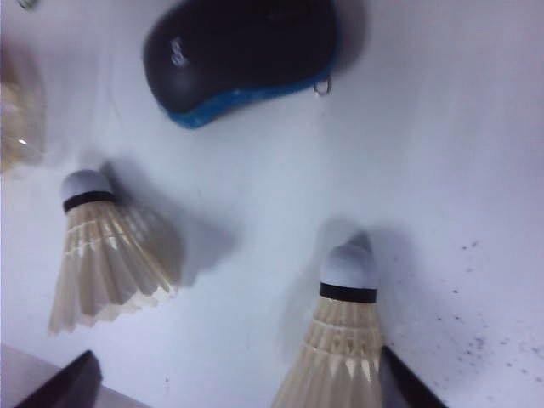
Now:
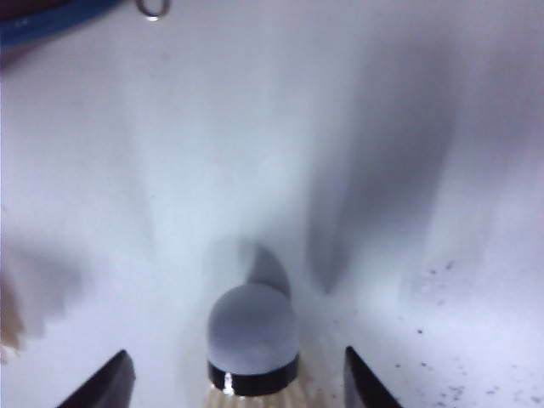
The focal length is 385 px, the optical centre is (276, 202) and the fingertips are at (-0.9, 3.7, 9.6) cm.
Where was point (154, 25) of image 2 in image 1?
[321, 99]
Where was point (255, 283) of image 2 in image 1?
[352, 244]
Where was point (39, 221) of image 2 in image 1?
[219, 202]
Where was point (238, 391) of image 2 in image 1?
[340, 298]
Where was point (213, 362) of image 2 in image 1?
[324, 281]
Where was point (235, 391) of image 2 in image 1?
[338, 298]
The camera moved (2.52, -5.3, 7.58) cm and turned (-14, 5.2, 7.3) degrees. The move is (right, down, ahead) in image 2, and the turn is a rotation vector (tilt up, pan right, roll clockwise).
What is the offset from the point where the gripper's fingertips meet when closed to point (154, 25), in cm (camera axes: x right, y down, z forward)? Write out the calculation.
In image 1: (321, 99)
Lens distortion: small
With the camera's turn undone = (321, 99) rotated by (14, -5.2, -7.3) degrees = (267, -13)
Disparity in x = 267 - 154 = 113 px
Pixels from centre = 267 - 276 = -9 px
Depth = (focal length × move right - pixels from centre × move ahead) / disparity = (385 × 2.52 - (-9) × 7.58) / 113 = (970.2 - (-68.22)) / 113 = 1038.42 / 113 = 9.2 cm
Right of the camera = (x - centre x) × depth / focal length = (154 - 276) × 9.2 / 385 = -2.9 cm
Down from the camera = (y - centre y) × depth / focal length = (25 - 202) × 9.2 / 385 = -4.2 cm
Offset = (right, down, depth) - fingertips = (-2.9, -4.2, 9.2) - (-0.9, 3.7, 9.6) = (-2.0, -7.9, -0.4) cm
Would closing now pinch that exact spot? no
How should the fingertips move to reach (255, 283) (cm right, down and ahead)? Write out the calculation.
In image 1: (352, 244)
Lens distortion: small
With the camera's turn undone = (352, 244) rotated by (14, -5.2, -7.3) degrees = (315, 142)
Disparity in y = 142 - 283 = -141 px
Pixels from centre = 142 - 202 = -60 px
Depth = (focal length × move down - pixels from centre × move ahead) / disparity = (385 × (-5.3) - (-60) × 7.58) / (-141) = (-2040.5 - (-454.8)) / (-141) = -1585.7 / (-141) = 11.2 cm
Right of the camera = (x - centre x) × depth / focal length = (255 - 276) × 11.2 / 385 = -0.6 cm
Down from the camera = (y - centre y) × depth / focal length = (283 - 202) × 11.2 / 385 = 2.4 cm
Offset = (right, down, depth) - fingertips = (-0.6, 2.4, 11.2) - (-0.9, 3.7, 9.6) = (0.3, -1.3, 1.6) cm
Would closing now pinch that exact spot? no
